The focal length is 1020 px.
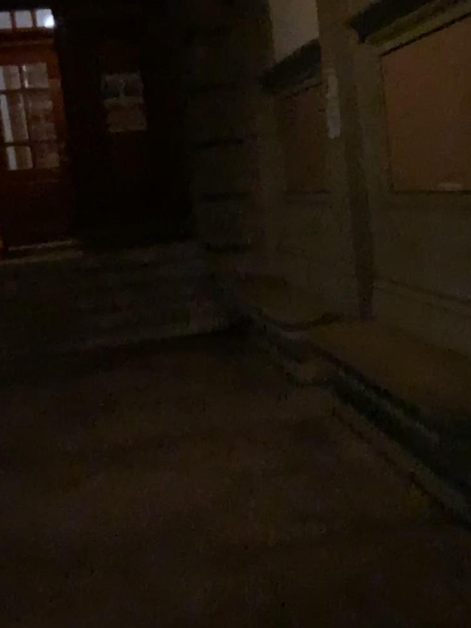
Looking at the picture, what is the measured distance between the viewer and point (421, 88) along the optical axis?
4.80 meters

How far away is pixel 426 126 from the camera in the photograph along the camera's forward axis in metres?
4.83

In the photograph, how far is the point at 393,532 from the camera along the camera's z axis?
12.9 feet

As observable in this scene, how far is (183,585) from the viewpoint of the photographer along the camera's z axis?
3689mm

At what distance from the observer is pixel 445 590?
3368 mm
